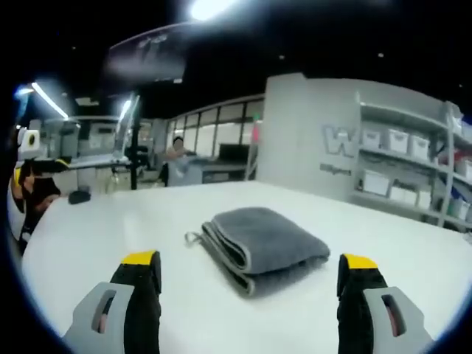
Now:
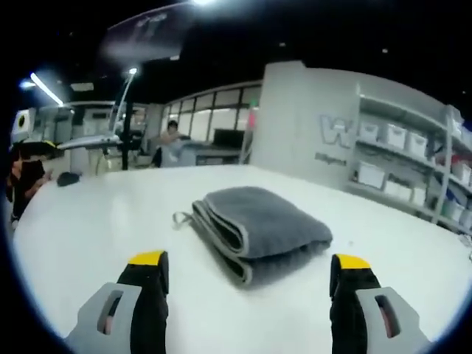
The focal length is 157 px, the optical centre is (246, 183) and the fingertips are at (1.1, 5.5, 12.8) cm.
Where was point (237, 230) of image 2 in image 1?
[241, 250]
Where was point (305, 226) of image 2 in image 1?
[305, 243]
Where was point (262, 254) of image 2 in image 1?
[263, 270]
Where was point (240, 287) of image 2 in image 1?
[245, 299]
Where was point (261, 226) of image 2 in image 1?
[263, 245]
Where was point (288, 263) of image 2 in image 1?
[288, 277]
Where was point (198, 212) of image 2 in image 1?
[207, 232]
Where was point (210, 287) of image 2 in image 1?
[219, 299]
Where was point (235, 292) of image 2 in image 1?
[240, 304]
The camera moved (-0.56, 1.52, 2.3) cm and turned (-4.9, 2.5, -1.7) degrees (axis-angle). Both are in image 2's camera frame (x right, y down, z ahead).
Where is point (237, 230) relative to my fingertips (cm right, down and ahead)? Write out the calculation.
In image 1: (241, 250)
Lens distortion: small
With the camera's turn undone = (241, 250) rotated by (4.9, -2.5, 1.7) degrees = (233, 235)
Parallax in y = 235 - 230 = 5 px, too small to triangulate
Estimated depth ≈ 15.2 cm
Right of the camera ≈ -0.8 cm
Down from the camera ≈ 4.7 cm
From the fingertips = (right, down, depth) - fingertips = (-0.8, 4.7, 15.2) - (1.1, 5.5, 12.8) = (-1.9, -0.8, 2.4) cm
Between the fingers? no
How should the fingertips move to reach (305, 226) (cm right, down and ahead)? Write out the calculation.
In image 1: (305, 243)
Lens distortion: too large to triangulate
Estimated depth ≈ 18.7 cm
Right of the camera ≈ 7.7 cm
Down from the camera ≈ 5.4 cm
From the fingertips = (right, down, depth) - fingertips = (7.7, 5.4, 18.7) - (1.1, 5.5, 12.8) = (6.6, -0.1, 5.9) cm
Between the fingers? no
